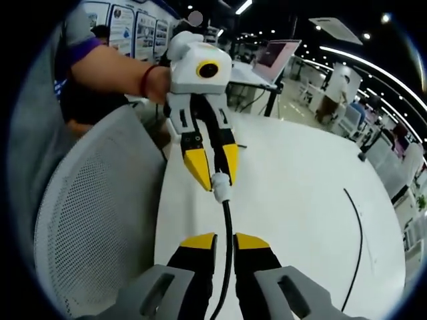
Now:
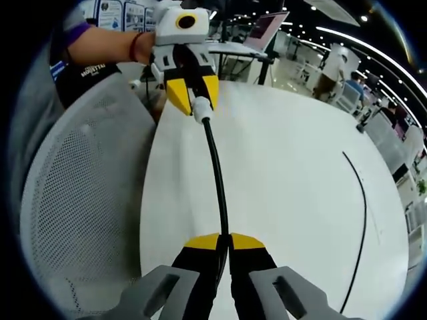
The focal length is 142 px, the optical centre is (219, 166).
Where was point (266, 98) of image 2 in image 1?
[274, 131]
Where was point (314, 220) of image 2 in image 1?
[311, 257]
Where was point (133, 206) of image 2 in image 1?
[145, 243]
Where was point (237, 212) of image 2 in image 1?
hidden
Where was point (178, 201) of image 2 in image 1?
hidden
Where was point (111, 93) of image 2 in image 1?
[122, 126]
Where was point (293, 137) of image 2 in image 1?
[298, 176]
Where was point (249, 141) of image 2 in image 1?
[257, 183]
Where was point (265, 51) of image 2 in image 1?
[275, 83]
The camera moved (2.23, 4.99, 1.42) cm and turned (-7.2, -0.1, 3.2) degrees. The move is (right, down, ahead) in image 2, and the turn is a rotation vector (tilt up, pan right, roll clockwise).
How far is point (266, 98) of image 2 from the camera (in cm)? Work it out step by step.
In image 1: (274, 131)
Lens distortion: too large to triangulate
Depth by eye ≈ 45.4 cm
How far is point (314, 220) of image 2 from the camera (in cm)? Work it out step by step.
In image 1: (311, 257)
Lens distortion: too large to triangulate
Depth by eye ≈ 20.6 cm
